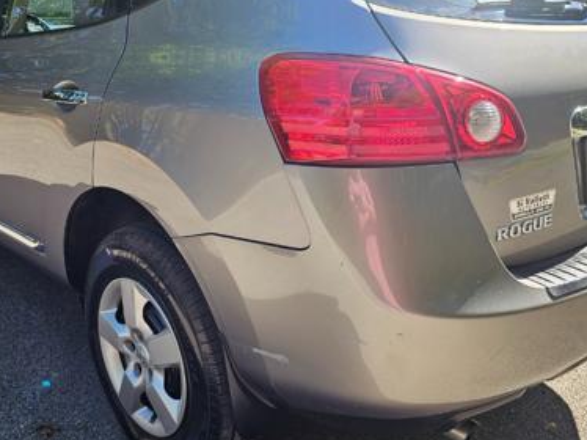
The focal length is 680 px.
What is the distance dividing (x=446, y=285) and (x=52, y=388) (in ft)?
5.68

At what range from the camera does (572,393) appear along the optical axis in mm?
2700

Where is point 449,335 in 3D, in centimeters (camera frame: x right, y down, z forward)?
(36, 26, 160)

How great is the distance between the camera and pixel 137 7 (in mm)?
2105

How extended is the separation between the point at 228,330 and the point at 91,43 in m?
1.08

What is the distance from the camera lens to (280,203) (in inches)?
63.6

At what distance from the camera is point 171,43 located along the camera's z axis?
195 cm

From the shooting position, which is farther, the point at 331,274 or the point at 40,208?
the point at 40,208

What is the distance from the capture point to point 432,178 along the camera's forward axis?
156 centimetres

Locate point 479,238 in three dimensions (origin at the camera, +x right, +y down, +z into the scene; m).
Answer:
(0.44, 0.04, 1.63)

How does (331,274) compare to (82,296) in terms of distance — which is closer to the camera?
(331,274)

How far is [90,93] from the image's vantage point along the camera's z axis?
2.15 metres

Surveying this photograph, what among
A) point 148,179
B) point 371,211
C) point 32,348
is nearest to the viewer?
point 371,211

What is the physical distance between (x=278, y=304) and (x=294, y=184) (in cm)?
31

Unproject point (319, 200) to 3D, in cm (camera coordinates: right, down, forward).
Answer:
(6, -5, 156)

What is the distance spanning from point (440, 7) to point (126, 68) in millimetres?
951

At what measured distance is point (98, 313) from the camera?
2329mm

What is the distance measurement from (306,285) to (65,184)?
1.13m

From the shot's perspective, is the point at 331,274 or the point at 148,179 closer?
the point at 331,274

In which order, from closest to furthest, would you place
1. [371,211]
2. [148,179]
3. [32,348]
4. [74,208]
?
[371,211] → [148,179] → [74,208] → [32,348]

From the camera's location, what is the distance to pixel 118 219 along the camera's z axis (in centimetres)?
226

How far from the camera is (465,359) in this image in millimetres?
1636

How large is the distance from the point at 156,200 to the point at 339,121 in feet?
2.09
